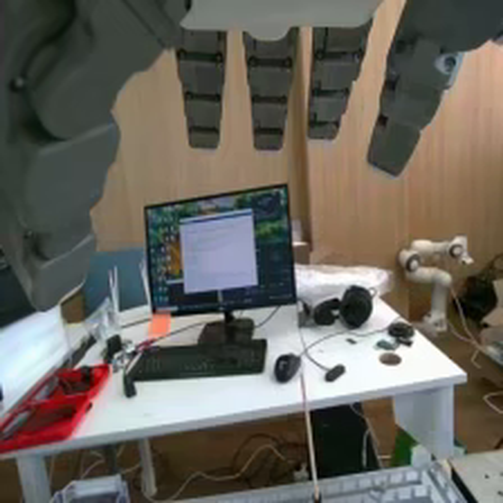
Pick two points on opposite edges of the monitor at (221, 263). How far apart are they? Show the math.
Real size ~ 53.6 cm
Opposite edges: (148, 270), (293, 257)
Size in pixels = sqrt((293 - 148)**2 + (270 - 257)**2) = 146 px
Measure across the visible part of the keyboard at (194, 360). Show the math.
Real size ~ 42.2 cm
Opposite edges: (135, 365), (262, 356)
Size in pixels = sqrt((262 - 135)**2 + (365 - 356)**2) = 127 px
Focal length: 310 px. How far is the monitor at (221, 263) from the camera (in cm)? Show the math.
Distance = focal length * real size / size in pixels = 310 * 53.6 / 146 = 113.8 cm
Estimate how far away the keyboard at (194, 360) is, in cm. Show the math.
Distance = focal length * real size / size in pixels = 310 * 42.2 / 127 = 103.0 cm
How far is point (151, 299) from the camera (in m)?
1.14
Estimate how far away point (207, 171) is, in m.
2.82
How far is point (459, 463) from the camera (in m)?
0.48
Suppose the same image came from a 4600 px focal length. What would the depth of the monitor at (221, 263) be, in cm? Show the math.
Distance = focal length * real size / size in pixels = 4600 * 53.6 / 146 = 1688.8 cm
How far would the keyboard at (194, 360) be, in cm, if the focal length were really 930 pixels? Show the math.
Distance = focal length * real size / size in pixels = 930 * 42.2 / 127 = 309.0 cm
